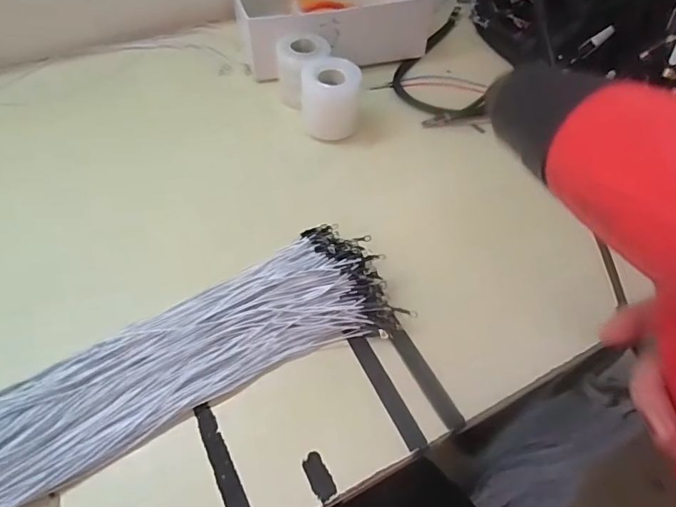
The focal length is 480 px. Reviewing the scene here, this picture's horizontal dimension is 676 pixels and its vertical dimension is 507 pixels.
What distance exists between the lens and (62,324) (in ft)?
1.96

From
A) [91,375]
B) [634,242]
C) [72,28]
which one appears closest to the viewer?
[634,242]

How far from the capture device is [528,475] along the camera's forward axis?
96.4cm

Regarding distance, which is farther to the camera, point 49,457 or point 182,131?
point 182,131

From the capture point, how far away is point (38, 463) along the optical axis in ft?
1.03

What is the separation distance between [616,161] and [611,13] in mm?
392

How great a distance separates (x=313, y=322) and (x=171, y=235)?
0.45 m

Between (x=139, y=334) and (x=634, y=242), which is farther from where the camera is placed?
(x=139, y=334)

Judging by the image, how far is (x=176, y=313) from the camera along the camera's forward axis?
14.88 inches

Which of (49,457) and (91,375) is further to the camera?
(91,375)

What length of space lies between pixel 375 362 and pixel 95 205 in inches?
19.99

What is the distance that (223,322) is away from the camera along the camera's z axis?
1.240 feet

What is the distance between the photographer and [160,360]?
360 millimetres

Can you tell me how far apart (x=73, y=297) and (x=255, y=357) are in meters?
0.38

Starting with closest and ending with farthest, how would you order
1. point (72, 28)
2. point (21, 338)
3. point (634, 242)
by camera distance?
point (634, 242)
point (21, 338)
point (72, 28)

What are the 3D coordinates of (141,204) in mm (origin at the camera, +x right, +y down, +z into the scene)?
(-301, -75, 727)

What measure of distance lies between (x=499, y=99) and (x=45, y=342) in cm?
56.5

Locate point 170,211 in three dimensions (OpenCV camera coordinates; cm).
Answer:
(-26.5, -6.7, 75.2)

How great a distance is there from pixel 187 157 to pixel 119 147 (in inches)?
4.06

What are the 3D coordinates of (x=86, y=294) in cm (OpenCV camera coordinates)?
(-33.7, 5.5, 64.1)

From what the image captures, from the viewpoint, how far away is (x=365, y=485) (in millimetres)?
334

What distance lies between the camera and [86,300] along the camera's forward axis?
2.093 ft

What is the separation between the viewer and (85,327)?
62.0 cm
